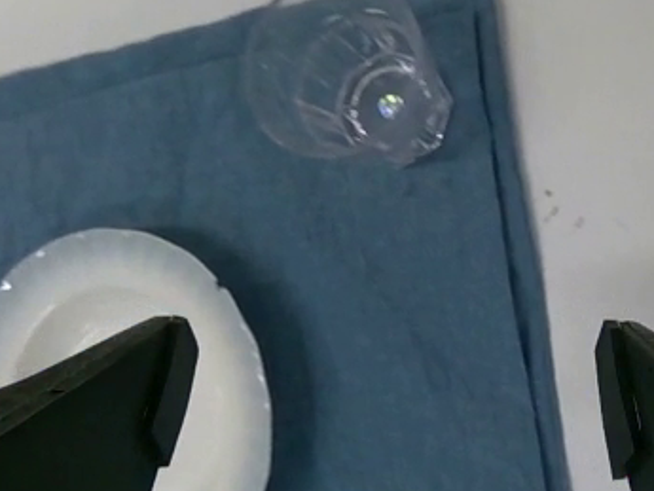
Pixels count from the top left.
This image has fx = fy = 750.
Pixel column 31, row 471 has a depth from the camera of 4 inches.
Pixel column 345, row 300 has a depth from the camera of 16 inches.
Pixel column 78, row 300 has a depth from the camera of 18 inches.
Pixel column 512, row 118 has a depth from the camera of 15 inches.
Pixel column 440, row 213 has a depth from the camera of 15 inches.
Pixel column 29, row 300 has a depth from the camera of 18 inches.
